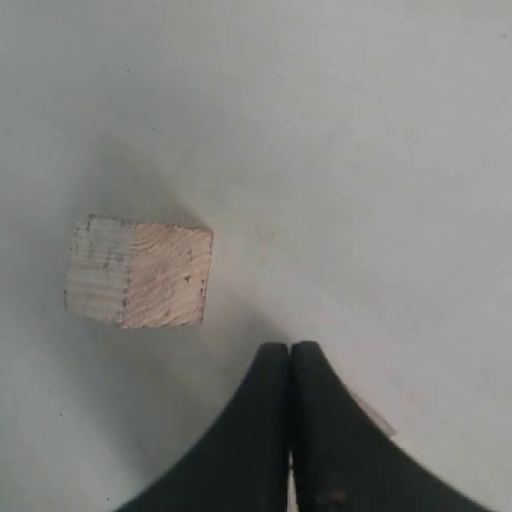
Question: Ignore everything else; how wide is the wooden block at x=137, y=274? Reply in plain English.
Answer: The wooden block at x=137, y=274: about 4.8 centimetres.

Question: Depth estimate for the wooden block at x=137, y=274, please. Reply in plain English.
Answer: The wooden block at x=137, y=274 sits about 24.2 centimetres away.

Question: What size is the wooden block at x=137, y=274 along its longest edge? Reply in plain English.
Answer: I'd say 6.9 centimetres.

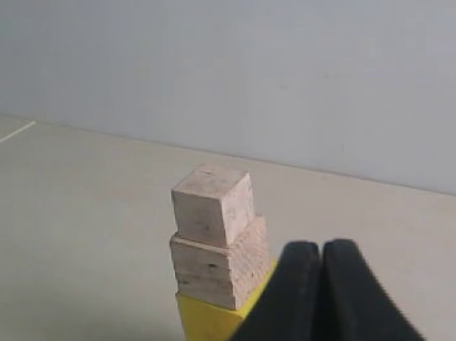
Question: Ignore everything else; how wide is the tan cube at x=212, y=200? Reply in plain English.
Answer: The tan cube at x=212, y=200: about 5.3 centimetres.

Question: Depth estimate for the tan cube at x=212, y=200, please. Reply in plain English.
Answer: The tan cube at x=212, y=200 sits about 40.2 centimetres away.

